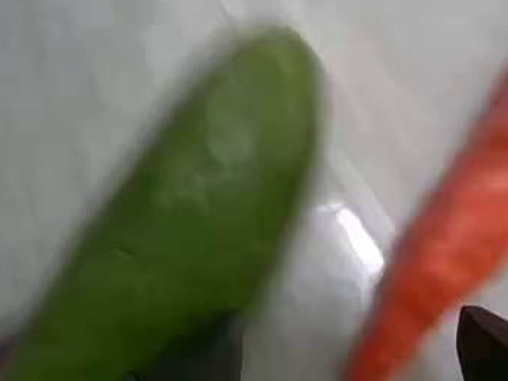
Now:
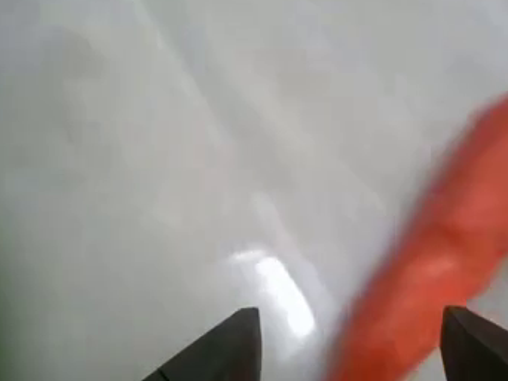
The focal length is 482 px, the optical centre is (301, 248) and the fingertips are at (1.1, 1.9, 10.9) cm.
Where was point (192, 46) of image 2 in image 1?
out of view
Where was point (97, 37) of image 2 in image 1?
out of view
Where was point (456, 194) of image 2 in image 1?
out of view
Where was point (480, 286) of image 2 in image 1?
out of view
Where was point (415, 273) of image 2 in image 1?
[471, 189]
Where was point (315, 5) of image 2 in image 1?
out of view
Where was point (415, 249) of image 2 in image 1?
[472, 164]
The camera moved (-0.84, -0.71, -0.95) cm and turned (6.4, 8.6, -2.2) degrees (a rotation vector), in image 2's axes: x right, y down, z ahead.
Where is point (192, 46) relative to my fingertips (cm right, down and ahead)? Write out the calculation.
Same point in image 1: out of view, so can't triangulate
Depth ≈ 19.7 cm
Right of the camera = (x − centre x) × depth / focal length = (192 − 301) × 19.7 / 482 = -4.5 cm
Down from the camera = (y − centre y) × depth / focal length = (46 − 248) × 19.7 / 482 = -8.3 cm
From the fingertips = (right, down, depth) − fingertips = (-4.5, -8.3, 19.7) − (1.1, 1.9, 10.9) = (-5.6, -10.2, 8.8) cm
Between the fingers? no
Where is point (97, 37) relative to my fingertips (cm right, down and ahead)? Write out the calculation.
Same point in image 1: out of view, so can't triangulate
Depth ≈ 19.1 cm
Right of the camera = (x − centre x) × depth / focal length = (97 − 301) × 19.1 / 482 = -8.1 cm
Down from the camera = (y − centre y) × depth / focal length = (37 − 248) × 19.1 / 482 = -8.4 cm
From the fingertips = (right, down, depth) − fingertips = (-8.1, -8.4, 19.1) − (1.1, 1.9, 10.9) = (-9.2, -10.3, 8.2) cm
Between the fingers? no
